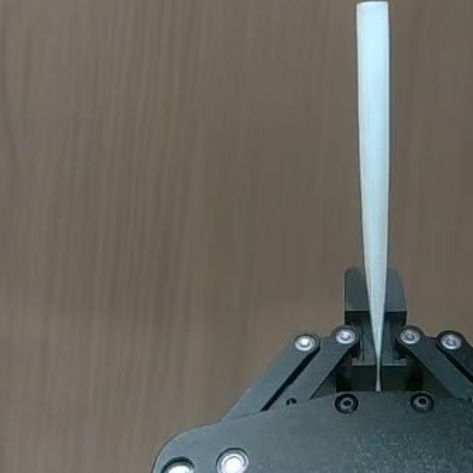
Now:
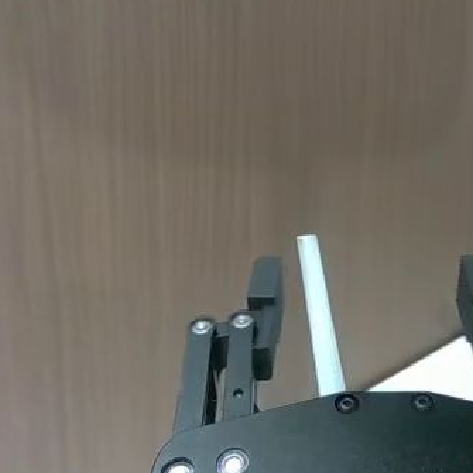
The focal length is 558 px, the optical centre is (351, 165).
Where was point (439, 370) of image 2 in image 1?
out of view
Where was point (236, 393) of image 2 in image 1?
on the gripper
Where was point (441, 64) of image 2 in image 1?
hidden
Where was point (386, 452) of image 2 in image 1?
on the gripper
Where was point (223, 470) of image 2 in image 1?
on the gripper
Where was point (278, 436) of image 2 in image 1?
on the gripper
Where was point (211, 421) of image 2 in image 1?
on the gripper
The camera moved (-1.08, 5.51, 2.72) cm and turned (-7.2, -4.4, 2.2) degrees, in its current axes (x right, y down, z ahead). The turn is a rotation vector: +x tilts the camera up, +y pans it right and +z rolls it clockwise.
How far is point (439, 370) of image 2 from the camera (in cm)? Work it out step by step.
Match in image 1: out of view, so can't triangulate
Estimated depth: about 49.7 cm
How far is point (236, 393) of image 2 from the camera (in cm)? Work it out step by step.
Match in image 1: it moves with the camera, so can't triangulate
Estimated depth: about 14.0 cm
